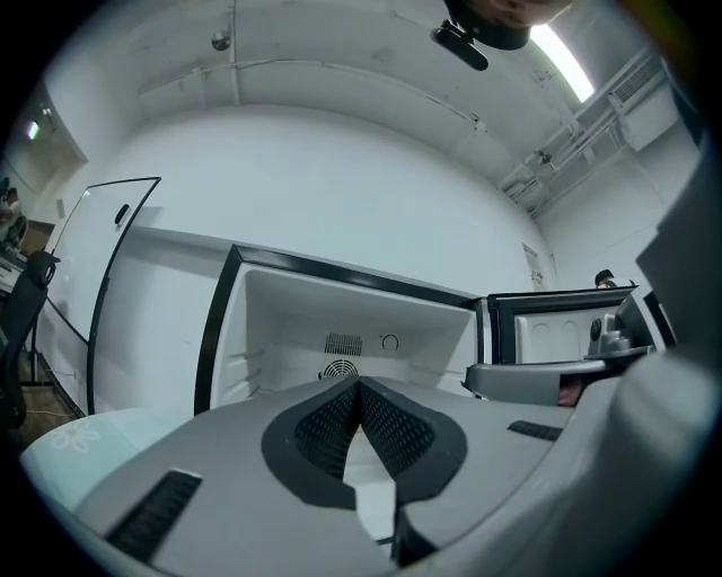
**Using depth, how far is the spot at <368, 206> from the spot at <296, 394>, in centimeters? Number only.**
97.8

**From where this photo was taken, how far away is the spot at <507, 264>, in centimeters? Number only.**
113.8

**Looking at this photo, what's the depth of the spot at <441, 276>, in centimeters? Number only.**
89.5

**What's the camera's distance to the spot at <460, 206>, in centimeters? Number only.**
116.7

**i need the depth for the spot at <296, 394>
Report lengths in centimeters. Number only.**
7.6

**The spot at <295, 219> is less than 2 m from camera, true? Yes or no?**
yes

